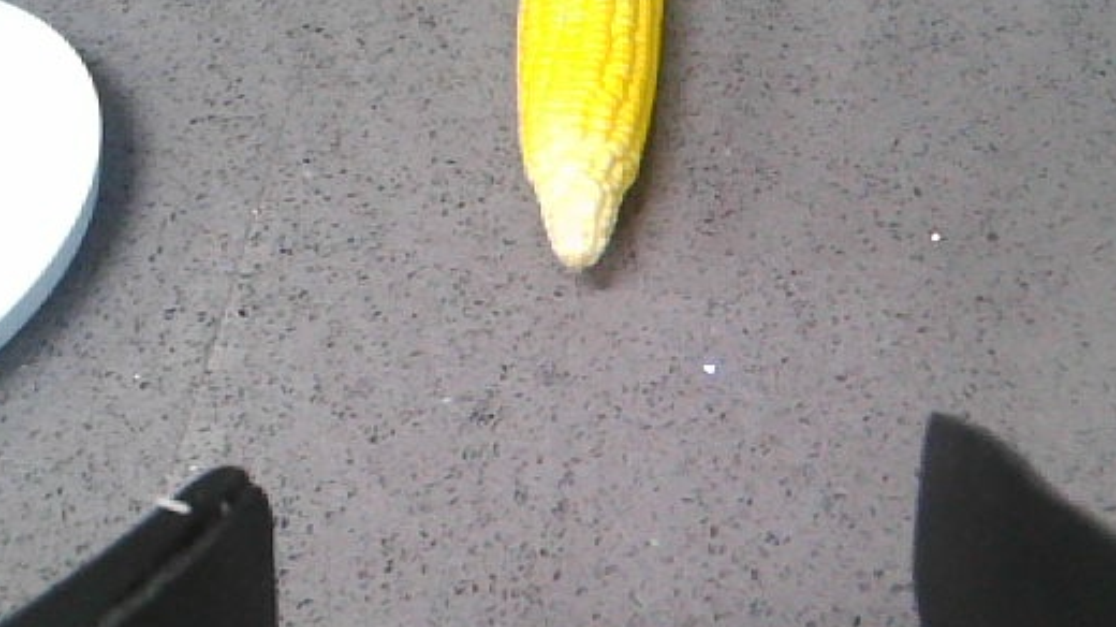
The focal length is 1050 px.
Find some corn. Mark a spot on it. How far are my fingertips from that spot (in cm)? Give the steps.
Where the fingertips would meet: at (608, 535), depth ≈ 11.7 cm
Corn: at (591, 18), depth ≈ 33.3 cm
Forward = object depth - fingertip depth = 33.3 - 11.7 = 21.6 cm
Right of the fingertips ≈ 0.0 cm
Down from the fingertips ≈ -10.4 cm
Distance = √(forward² + right² + down²) = √(21.6² + 0.0² + (-10.4)²) = 24.0 cm
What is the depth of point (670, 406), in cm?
30.4
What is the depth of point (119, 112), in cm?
37.3
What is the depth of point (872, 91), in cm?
37.1
